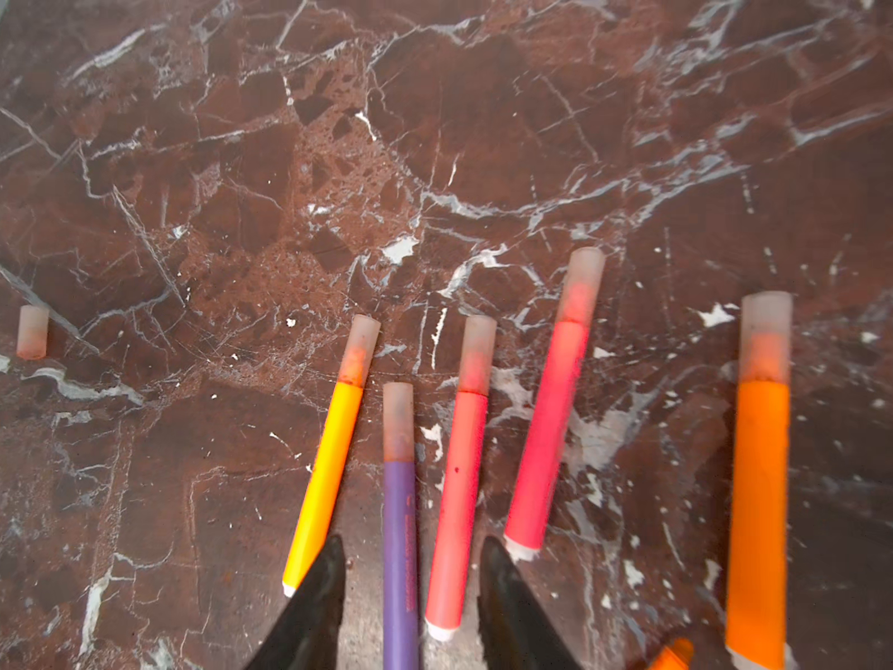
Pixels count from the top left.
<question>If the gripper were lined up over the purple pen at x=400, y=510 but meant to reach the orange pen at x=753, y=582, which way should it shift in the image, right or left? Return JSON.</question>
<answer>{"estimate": "right"}</answer>
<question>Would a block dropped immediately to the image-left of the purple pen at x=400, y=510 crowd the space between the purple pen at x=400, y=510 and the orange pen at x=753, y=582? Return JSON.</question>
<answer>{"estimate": "no"}</answer>
